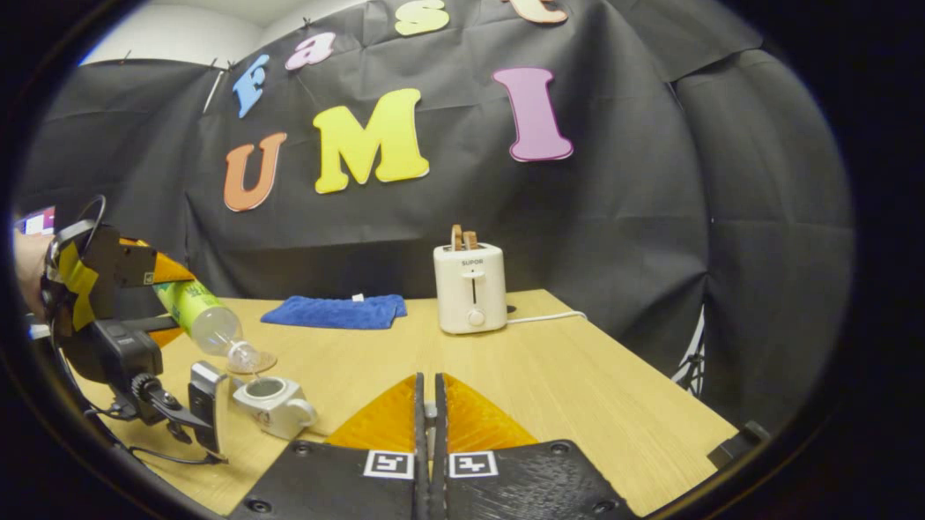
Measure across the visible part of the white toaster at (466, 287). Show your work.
Physical size ≈ 11.9 cm
Edges: (437, 290), (504, 285)
Size in the image = √((504 − 437)² + (290 − 285)²) = 67 px
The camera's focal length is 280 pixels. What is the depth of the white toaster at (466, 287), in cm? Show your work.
Distance from the camera = focal length × physical size / size in the image = 280 × 11.9 / 67 = 49.7 cm
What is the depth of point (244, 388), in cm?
18.8
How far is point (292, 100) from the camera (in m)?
0.800
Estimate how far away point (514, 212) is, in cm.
65.3
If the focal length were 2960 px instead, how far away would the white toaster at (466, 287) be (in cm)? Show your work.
Distance from the camera = focal length × physical size / size in the image = 2960 × 11.9 / 67 = 525.7 cm
